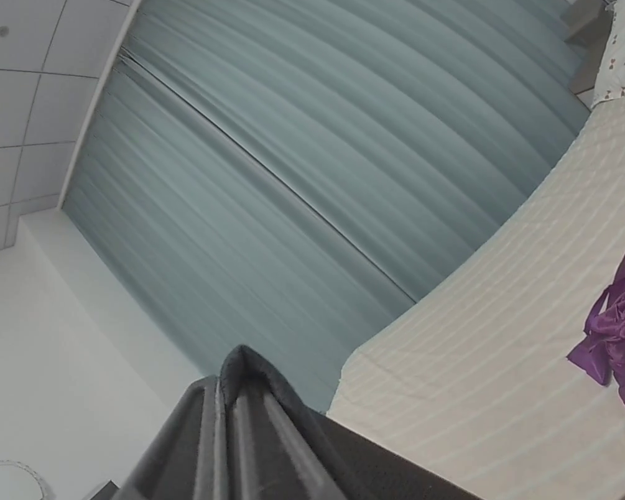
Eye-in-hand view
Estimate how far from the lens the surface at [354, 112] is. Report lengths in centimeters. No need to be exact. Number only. 161
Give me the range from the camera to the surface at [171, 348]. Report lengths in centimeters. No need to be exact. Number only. 242
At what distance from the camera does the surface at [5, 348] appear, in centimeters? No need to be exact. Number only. 169
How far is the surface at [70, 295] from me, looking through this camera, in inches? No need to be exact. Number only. 82
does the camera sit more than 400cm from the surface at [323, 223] no
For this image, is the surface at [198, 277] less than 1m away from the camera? no
